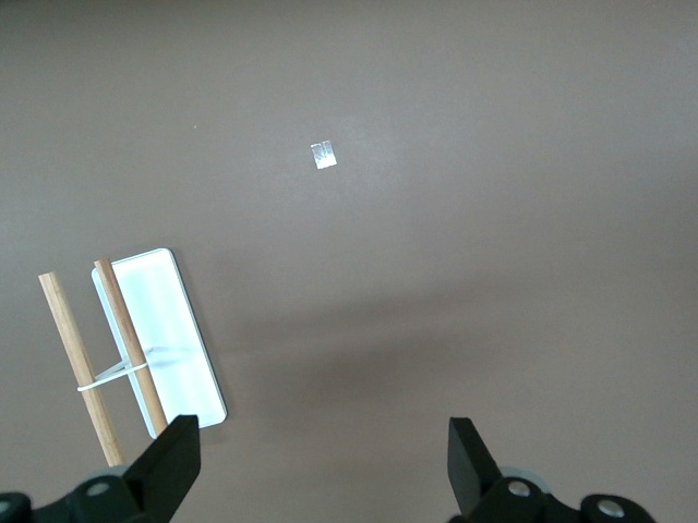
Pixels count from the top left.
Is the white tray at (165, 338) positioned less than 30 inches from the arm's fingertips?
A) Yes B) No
A) Yes
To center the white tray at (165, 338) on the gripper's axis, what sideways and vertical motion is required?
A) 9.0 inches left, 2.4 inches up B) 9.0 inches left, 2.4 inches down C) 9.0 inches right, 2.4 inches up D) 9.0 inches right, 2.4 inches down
B) 9.0 inches left, 2.4 inches down
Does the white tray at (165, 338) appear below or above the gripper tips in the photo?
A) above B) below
A) above
